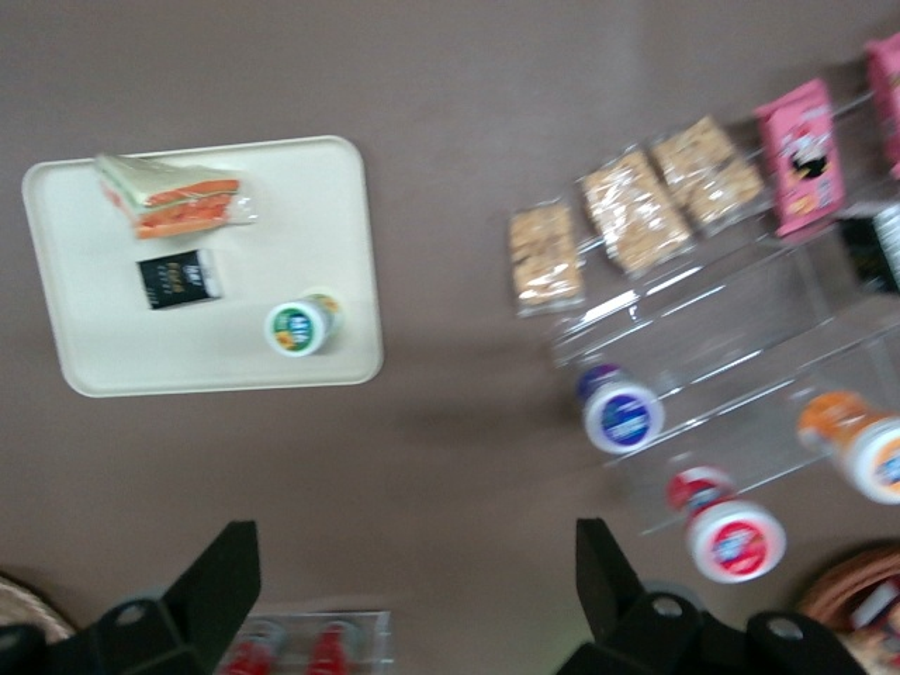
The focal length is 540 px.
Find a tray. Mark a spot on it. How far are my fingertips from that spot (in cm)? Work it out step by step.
Where the fingertips would meet: at (422, 524), depth ≈ 15.5 cm
Tray: at (85, 324), depth ≈ 62.3 cm
Forward = object depth - fingertip depth = 62.3 - 15.5 = 46.8 cm
Right of the fingertips ≈ -42.1 cm
Down from the fingertips ≈ -7.0 cm
Total distance = √(forward² + right² + down²) = √(46.8² + (-42.1)² + (-7.0)²) = 63.3 cm
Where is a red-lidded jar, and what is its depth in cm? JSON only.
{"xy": [736, 537], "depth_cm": 37.4}
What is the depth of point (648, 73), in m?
0.532
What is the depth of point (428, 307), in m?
0.594
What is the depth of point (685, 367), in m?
0.584
